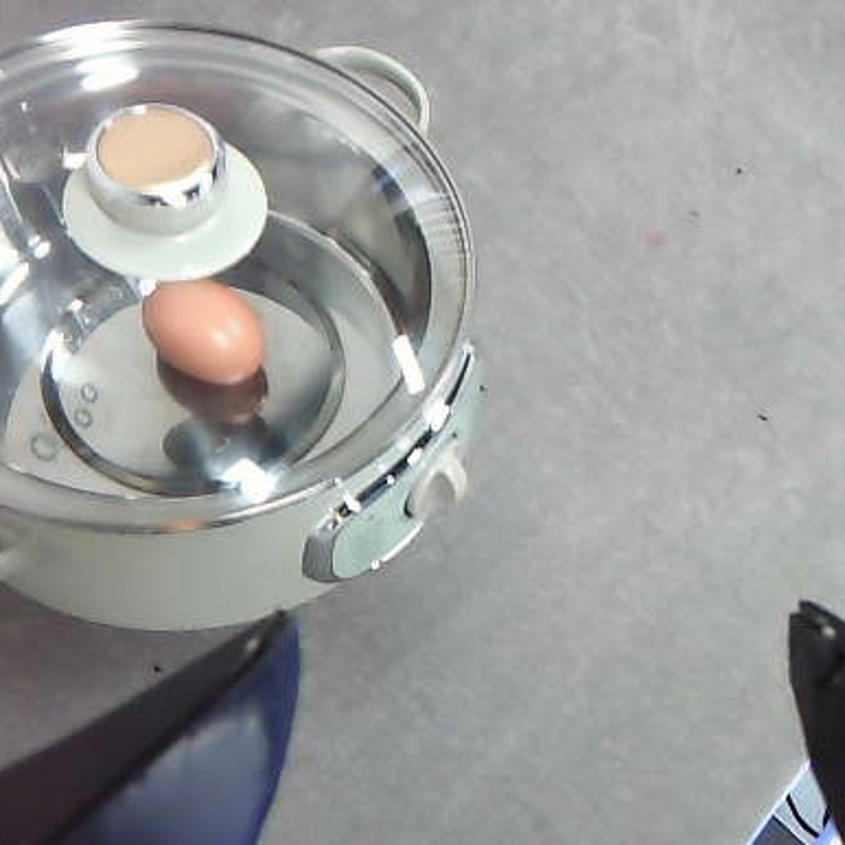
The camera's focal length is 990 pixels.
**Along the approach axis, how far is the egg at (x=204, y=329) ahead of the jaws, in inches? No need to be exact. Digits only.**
12

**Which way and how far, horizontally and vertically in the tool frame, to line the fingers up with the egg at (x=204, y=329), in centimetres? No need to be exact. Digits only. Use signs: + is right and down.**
-15, 4

